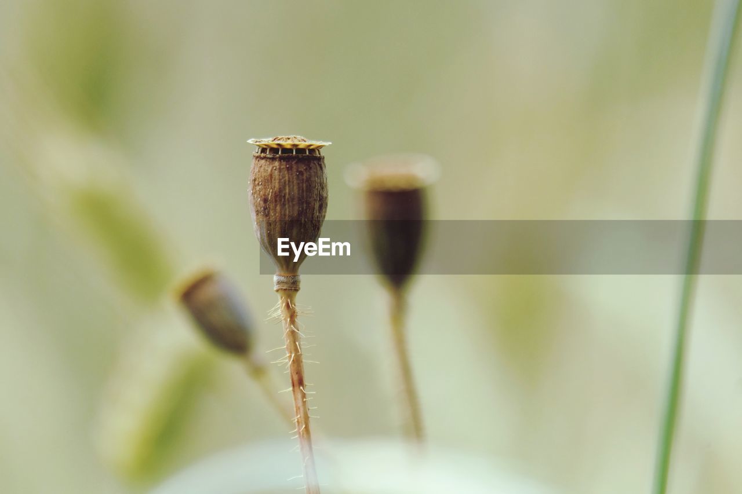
Which is closer to the camera if you compare the thin plant stem @ (404, 366) and pixel (171, 392)?
the thin plant stem @ (404, 366)

Find the distance between pixel (398, 238) and the camera.
0.127 meters

Please identify which of pixel (278, 246) and pixel (189, 377) is nearest the camera.
pixel (278, 246)

Please give distance of pixel (189, 377) from the thin plant stem @ (404, 366).
0.052 meters

